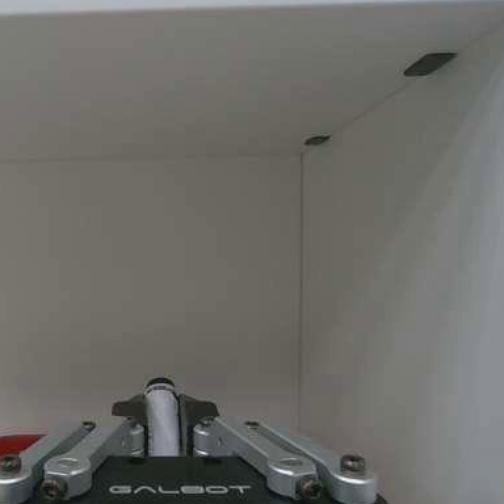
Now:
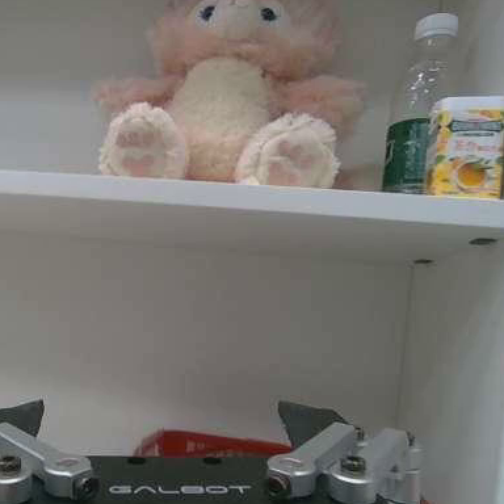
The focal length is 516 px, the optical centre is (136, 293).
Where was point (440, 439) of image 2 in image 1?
[372, 412]
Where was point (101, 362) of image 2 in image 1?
out of view
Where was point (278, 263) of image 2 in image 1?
[116, 171]
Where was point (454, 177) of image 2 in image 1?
out of view
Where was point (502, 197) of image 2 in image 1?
out of view
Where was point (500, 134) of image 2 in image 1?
out of view
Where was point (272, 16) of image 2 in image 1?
out of view
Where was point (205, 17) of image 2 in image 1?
out of view
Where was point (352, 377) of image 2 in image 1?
[237, 323]
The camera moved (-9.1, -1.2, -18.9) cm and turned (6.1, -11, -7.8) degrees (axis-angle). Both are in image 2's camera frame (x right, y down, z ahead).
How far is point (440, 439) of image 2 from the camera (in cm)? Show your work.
Same point in image 1: (372, 412)
Lens distortion: small
Corrected for the turn = (372, 412) rotated by (-6.1, 11, 7.8) degrees = (491, 533)
Parallax in y = 533 - 439 = 94 px
Pixels from centre = 533 - 293 = 240 px
Depth = (focal length * move down - pixels from centre * move ahead) / parallax = (516 * (-1.2) - 240 * (-18.9)) / 94 = (-619.2 - (-4536)) / 94 = 3916.8 / 94 = 41.7 cm
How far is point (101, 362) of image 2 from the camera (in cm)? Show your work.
Same point in image 1: out of view, so can't triangulate
Depth by eye ≈ 61.8 cm
